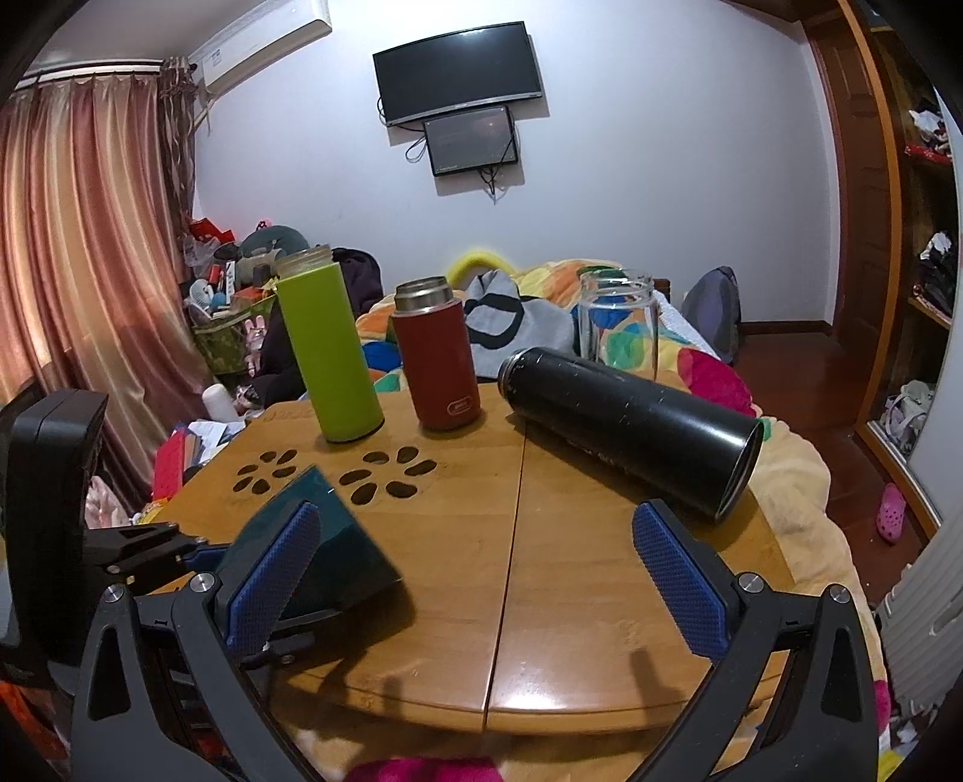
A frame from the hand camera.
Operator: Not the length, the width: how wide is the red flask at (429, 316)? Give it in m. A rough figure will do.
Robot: Roughly 0.06 meters.
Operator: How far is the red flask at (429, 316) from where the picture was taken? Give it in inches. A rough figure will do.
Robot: Maybe 11 inches.
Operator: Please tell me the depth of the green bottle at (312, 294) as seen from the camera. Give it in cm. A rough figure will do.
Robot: Close to 28 centimeters.
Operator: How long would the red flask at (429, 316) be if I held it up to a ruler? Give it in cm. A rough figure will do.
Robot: About 13 centimeters, I think.
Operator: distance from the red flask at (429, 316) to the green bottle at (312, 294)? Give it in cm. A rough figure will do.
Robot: ~10 centimeters
